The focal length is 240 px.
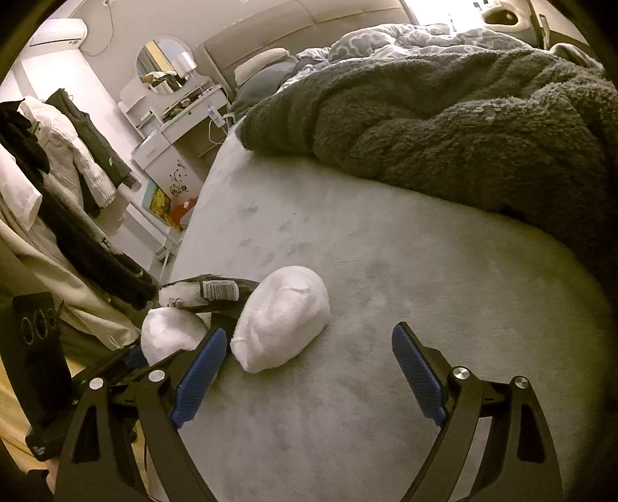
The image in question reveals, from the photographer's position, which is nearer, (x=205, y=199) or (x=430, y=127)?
(x=430, y=127)

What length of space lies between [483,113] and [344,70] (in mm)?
175

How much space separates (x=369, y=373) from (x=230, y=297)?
0.102 metres

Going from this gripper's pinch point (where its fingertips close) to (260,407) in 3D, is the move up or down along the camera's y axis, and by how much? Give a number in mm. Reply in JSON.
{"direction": "down", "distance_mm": 63}

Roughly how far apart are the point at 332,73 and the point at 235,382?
32.5 cm

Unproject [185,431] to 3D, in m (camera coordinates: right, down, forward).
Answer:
(-0.104, 0.145, 0.142)

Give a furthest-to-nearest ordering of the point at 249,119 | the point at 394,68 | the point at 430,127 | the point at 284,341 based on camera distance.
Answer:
1. the point at 249,119
2. the point at 394,68
3. the point at 430,127
4. the point at 284,341

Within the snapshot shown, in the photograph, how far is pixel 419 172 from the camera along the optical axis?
0.168 metres

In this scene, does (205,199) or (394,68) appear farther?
(205,199)

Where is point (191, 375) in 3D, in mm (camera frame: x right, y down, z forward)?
(-43, 43, 72)

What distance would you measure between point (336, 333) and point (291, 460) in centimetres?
9.0

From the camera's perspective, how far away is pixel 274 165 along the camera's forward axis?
35.7 centimetres

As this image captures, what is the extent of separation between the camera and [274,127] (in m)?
0.288

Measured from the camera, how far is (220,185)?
42.7 centimetres

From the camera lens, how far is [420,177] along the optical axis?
0.558 feet

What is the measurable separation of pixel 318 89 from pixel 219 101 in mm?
1353

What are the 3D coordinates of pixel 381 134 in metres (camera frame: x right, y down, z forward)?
(0.066, -0.114, 0.187)

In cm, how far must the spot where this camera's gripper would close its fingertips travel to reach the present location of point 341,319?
3.1

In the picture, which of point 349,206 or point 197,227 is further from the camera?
point 197,227

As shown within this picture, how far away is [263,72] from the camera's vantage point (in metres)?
0.879

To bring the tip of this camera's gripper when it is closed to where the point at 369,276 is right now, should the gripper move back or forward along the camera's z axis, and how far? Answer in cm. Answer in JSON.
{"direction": "forward", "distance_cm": 3.4}

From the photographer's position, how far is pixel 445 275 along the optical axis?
0.135m

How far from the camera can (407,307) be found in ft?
0.447

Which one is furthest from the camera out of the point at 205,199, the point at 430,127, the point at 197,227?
the point at 205,199

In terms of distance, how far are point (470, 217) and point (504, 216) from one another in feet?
0.096

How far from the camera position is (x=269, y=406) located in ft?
0.438

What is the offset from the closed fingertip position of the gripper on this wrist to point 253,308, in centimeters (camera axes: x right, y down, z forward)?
(-3.6, -0.6, 1.7)
